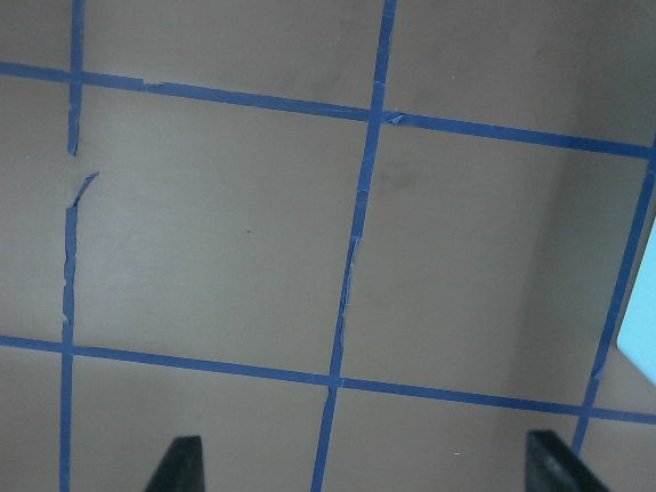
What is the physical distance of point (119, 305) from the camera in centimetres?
47.1

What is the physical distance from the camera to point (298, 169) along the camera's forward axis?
1.455ft

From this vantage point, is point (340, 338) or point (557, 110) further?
point (340, 338)

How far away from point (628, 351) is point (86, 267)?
0.479 meters

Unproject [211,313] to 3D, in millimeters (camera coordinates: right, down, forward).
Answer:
(-104, 60, 473)

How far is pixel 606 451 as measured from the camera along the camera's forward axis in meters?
0.502

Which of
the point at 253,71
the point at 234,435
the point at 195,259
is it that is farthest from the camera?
the point at 234,435

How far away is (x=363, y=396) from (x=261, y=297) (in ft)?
0.438

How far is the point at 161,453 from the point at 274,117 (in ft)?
1.101

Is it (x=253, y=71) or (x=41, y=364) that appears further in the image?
(x=41, y=364)

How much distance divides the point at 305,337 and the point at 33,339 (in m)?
0.248

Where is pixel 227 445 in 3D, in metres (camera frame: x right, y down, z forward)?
(-0.096, 0.191, 0.503)

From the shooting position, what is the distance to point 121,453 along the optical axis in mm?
506

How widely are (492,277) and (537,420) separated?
150 millimetres

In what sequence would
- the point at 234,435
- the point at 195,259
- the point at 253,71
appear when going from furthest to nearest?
the point at 234,435 > the point at 195,259 > the point at 253,71

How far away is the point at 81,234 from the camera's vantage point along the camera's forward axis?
456mm

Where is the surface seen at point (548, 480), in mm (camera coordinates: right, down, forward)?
(55, 58, 130)

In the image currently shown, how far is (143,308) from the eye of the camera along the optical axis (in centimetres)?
47.2

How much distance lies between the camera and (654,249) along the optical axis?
446mm

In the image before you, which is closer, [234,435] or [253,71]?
[253,71]

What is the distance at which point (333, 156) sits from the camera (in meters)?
0.441

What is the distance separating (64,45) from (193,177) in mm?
144

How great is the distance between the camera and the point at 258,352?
0.481 metres
